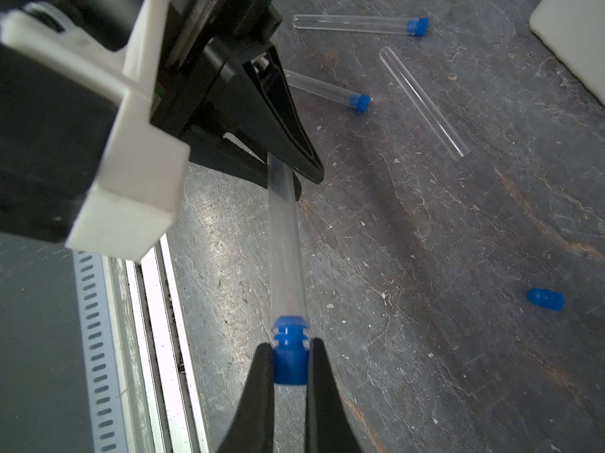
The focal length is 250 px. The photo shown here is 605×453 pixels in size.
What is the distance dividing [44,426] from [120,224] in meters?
0.391

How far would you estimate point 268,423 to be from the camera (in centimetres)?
7.0

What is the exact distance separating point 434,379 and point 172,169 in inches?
11.35

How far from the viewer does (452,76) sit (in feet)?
0.989

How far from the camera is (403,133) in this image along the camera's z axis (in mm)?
295

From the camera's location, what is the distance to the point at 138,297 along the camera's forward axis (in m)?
0.288

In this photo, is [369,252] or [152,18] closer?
[152,18]

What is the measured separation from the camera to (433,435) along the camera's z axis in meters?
0.248

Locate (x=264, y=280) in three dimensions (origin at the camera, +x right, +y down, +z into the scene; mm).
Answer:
(-44, 55, 279)

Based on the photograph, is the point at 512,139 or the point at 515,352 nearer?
the point at 515,352

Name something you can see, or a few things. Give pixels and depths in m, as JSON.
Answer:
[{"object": "blue stopper", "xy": [291, 355], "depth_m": 0.088}, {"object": "loose stopper", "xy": [545, 299], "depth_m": 0.249}, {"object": "empty tube", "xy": [423, 104], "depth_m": 0.298}]

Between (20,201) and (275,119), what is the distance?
3.89 inches

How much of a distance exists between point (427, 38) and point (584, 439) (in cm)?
39.7

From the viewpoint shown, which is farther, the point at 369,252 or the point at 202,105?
the point at 369,252

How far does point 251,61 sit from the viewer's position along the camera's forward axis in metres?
0.116

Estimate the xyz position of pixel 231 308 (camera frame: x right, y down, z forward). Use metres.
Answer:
(-0.080, 0.084, 0.277)

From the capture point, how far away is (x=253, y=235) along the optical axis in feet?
0.944

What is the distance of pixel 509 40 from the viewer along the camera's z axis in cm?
30.3
